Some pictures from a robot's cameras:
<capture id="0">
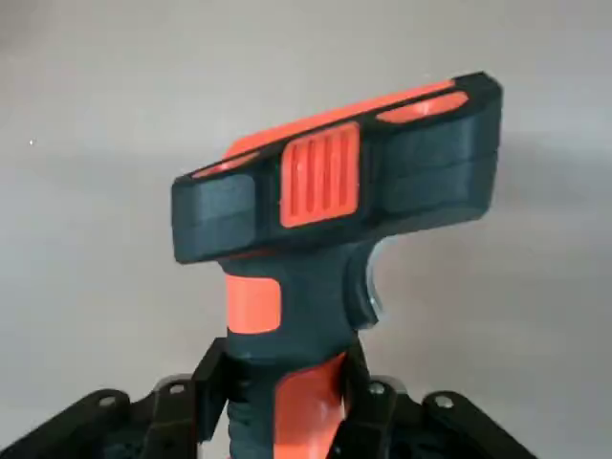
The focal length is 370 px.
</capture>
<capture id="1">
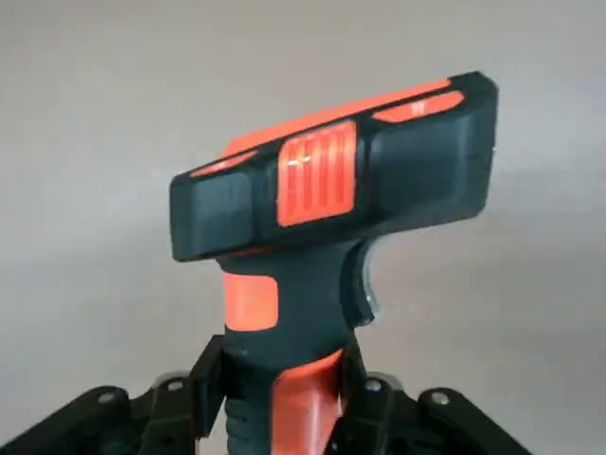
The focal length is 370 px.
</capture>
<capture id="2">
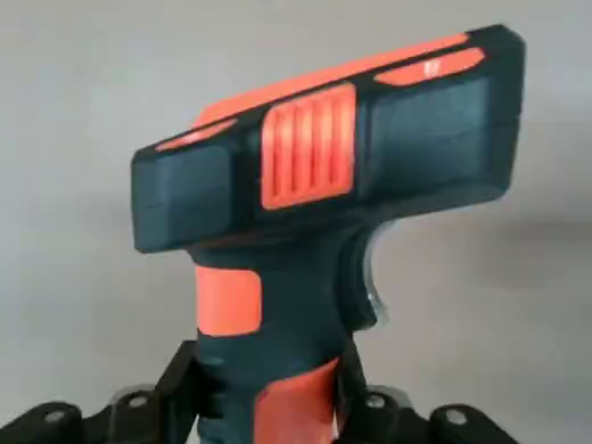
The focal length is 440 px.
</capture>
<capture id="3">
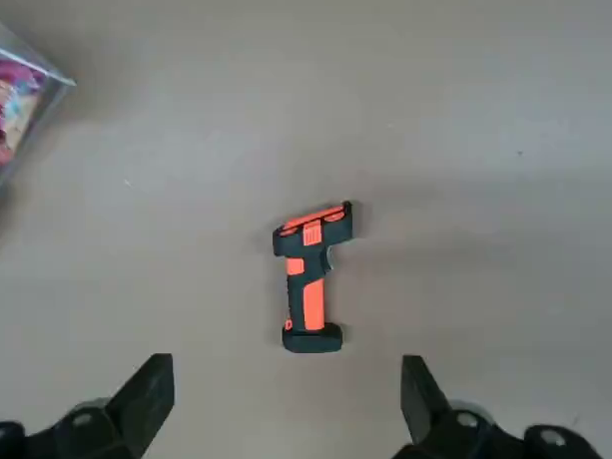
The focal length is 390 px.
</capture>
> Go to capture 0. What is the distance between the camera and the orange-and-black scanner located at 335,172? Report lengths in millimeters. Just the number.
93
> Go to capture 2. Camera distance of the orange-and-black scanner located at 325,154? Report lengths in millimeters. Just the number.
93
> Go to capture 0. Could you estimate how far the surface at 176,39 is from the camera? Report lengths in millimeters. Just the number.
285
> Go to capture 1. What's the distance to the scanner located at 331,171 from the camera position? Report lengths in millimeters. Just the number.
98
